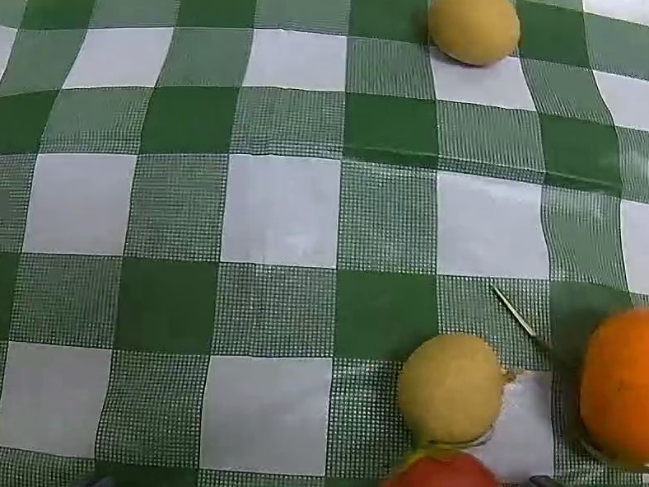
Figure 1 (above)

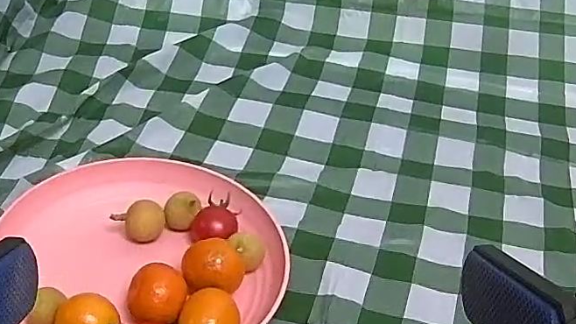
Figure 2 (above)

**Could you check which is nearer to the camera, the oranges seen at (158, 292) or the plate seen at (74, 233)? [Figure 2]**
oranges

